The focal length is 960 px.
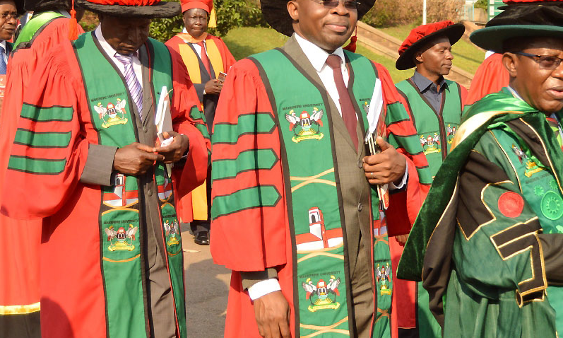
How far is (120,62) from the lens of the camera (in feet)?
15.3

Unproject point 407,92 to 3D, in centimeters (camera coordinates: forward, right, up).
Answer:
(687, 90, 55)

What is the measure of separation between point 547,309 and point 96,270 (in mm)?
2291

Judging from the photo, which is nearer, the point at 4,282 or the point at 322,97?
the point at 322,97

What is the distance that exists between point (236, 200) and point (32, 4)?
3339 millimetres

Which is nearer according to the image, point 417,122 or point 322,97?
point 322,97

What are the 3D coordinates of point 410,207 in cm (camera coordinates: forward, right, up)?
(407, 55, -16)

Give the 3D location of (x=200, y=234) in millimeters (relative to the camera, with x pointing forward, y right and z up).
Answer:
(10877, -920, -741)

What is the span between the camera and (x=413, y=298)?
663cm

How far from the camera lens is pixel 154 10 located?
4.51 m

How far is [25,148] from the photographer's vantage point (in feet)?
15.0

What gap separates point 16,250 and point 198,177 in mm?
1593

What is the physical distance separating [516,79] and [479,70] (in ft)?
14.1

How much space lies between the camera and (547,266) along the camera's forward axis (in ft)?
10.3

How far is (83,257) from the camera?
460 cm

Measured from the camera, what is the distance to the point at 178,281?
4751mm

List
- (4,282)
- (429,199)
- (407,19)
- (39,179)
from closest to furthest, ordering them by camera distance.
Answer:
(429,199), (39,179), (4,282), (407,19)

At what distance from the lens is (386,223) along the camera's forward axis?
13.5 ft

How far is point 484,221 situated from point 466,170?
0.67ft

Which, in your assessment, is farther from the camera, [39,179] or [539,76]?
[39,179]

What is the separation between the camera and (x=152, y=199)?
465 cm

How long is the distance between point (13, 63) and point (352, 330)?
2.84m

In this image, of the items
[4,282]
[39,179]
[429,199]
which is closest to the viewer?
[429,199]
